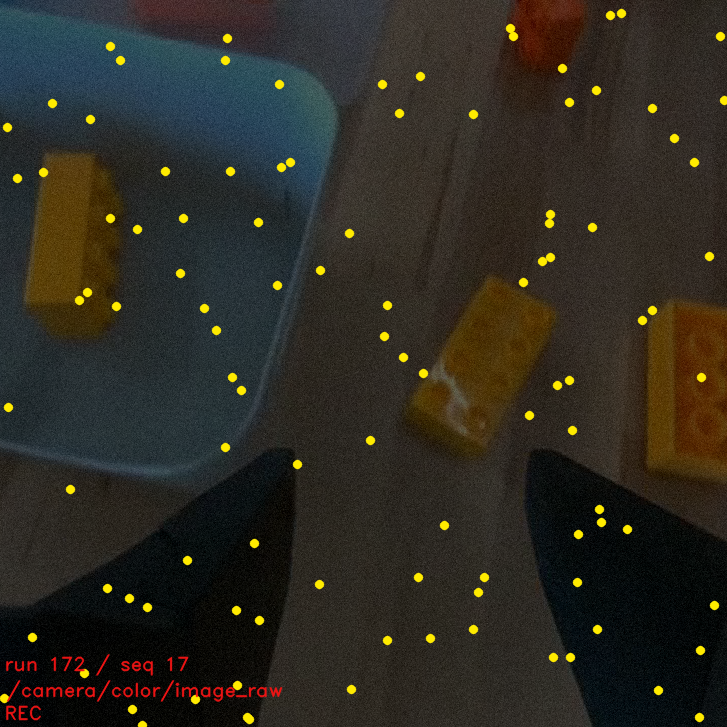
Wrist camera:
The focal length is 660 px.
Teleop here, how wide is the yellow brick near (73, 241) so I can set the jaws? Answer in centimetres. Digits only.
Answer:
3.4
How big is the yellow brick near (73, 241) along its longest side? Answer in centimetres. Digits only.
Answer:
7.1
